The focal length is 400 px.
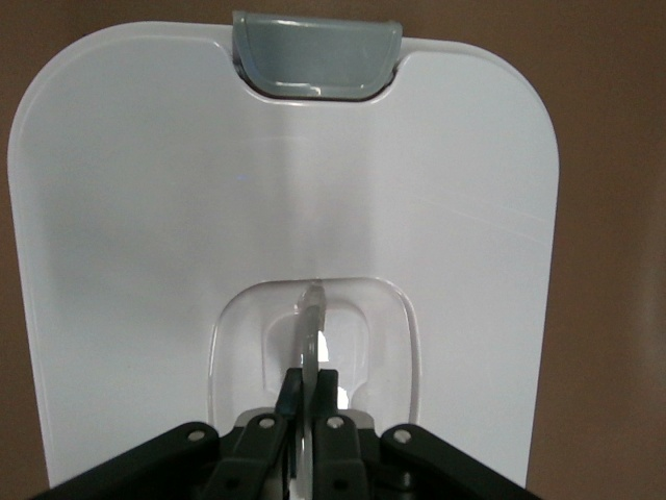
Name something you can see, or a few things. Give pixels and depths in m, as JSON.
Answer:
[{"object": "thin handle", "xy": [310, 328], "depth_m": 0.173}]

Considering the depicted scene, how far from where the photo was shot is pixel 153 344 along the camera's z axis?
183mm

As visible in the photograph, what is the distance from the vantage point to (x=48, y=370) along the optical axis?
0.175 meters

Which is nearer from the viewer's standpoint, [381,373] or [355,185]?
[355,185]

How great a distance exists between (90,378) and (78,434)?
0.028m

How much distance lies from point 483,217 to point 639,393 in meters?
0.351

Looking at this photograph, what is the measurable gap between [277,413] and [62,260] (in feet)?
0.371

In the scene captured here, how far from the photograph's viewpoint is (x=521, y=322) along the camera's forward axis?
21.1cm

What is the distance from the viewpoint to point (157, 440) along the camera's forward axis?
0.106 m

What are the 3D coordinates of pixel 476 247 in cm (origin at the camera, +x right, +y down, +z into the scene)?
(6.9, -0.4, 19.9)

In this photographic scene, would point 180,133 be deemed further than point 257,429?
Yes

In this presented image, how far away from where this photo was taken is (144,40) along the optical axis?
5.41 inches

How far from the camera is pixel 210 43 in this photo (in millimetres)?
146

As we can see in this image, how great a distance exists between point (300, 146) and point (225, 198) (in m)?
0.037

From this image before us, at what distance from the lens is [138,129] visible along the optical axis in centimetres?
15.3

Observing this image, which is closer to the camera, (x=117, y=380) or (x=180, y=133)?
(x=180, y=133)

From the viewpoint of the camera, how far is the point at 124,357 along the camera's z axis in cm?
18.1

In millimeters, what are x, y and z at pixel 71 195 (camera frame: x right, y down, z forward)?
(-106, -24, 160)
